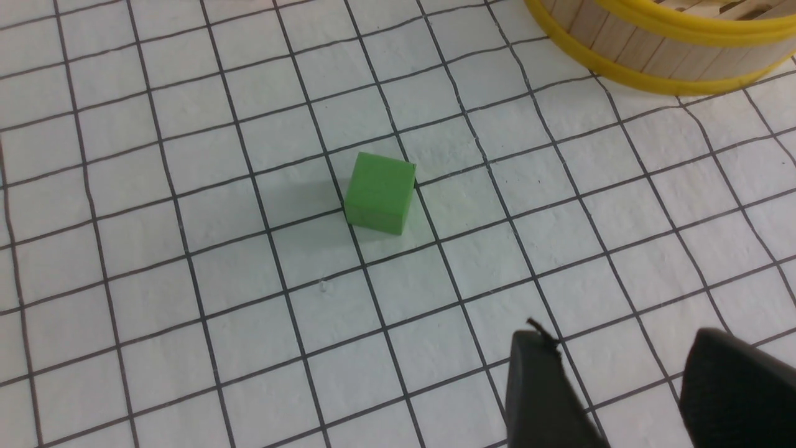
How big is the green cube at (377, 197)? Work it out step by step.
Actual span ≈ 4.5 cm
Edges: (370, 229), (388, 157)
Span in pixels = √((388 − 370)² + (229 − 157)²) = 74 px
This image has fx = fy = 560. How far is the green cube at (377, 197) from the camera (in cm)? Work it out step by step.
Distance from the camera = focal length × actual span ÷ span in pixels = 560 × 4.5 ÷ 74 = 34.1 cm
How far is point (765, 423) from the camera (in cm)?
9.1
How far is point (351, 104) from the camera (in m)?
0.373
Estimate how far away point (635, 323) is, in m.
0.332
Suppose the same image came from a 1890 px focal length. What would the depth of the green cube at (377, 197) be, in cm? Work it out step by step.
Distance from the camera = focal length × actual span ÷ span in pixels = 1890 × 4.5 ÷ 74 = 114.9 cm
